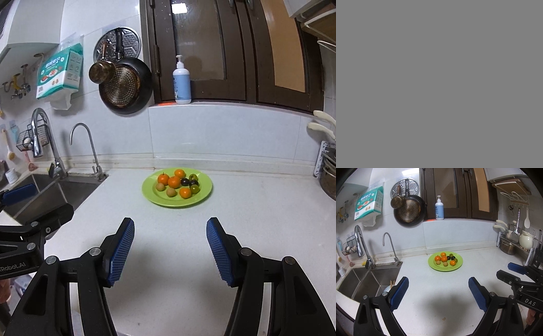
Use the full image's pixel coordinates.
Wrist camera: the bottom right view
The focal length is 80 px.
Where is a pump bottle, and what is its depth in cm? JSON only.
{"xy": [439, 209], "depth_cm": 47.9}
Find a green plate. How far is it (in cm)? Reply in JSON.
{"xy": [456, 266], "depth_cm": 43.2}
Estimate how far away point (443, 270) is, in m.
0.410
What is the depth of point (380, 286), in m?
0.558
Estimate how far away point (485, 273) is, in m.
0.381
